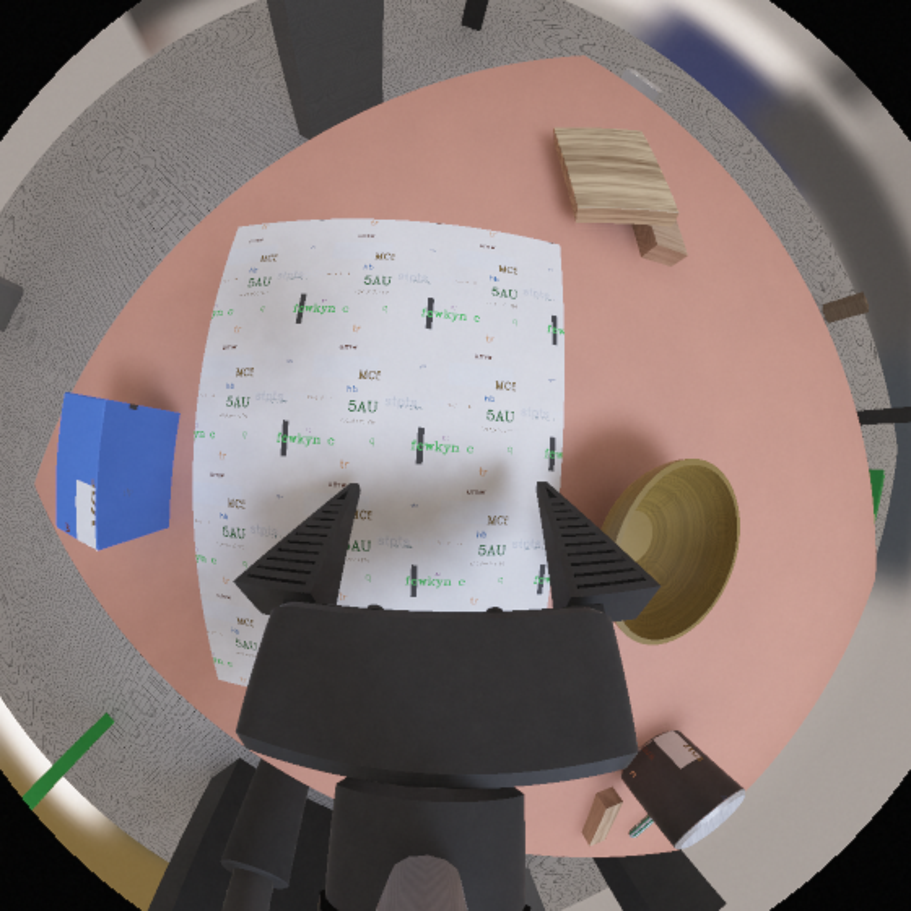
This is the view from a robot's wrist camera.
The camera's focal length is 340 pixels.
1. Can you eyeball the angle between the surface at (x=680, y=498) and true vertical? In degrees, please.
about 37°
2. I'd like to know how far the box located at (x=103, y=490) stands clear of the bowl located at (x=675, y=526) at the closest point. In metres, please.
about 0.231 m
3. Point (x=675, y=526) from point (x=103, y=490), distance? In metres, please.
about 0.312 m
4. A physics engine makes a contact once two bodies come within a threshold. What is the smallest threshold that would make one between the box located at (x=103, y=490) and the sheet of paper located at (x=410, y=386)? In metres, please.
about 0.012 m
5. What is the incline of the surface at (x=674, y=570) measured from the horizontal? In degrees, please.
about 51°
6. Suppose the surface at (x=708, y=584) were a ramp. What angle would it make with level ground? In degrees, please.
about 77°
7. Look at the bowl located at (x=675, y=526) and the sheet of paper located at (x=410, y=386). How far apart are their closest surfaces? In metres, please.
about 0.025 m
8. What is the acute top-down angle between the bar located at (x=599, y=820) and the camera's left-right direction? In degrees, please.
about 86°
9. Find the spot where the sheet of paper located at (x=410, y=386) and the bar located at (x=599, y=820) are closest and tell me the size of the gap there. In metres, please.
about 0.190 m
